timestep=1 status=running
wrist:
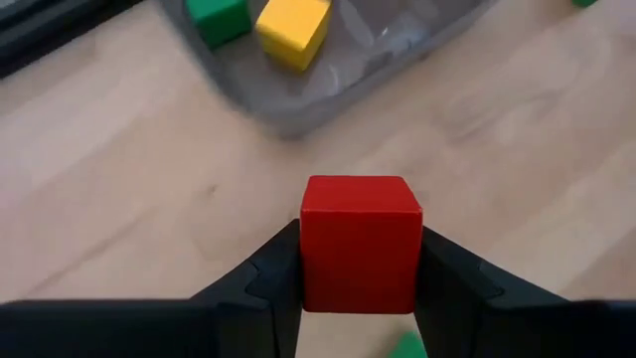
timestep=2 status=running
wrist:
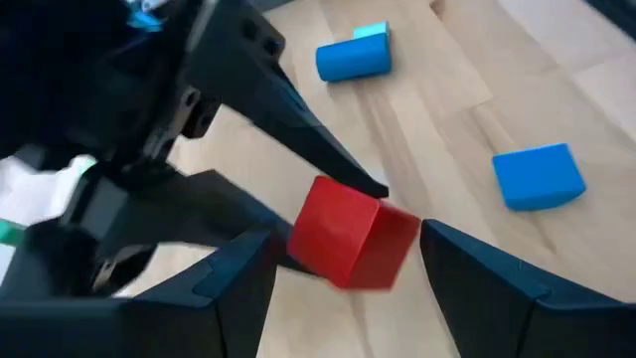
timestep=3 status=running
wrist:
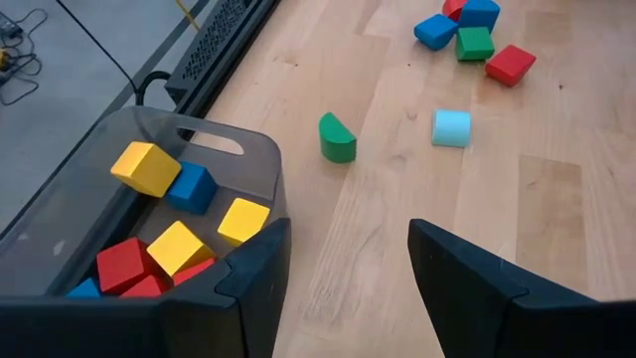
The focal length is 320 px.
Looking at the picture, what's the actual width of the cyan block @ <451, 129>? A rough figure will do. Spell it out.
thirty-two millimetres
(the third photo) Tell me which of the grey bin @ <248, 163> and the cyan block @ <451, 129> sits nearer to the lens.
the grey bin
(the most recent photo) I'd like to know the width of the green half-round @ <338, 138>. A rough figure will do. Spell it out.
twenty-nine millimetres
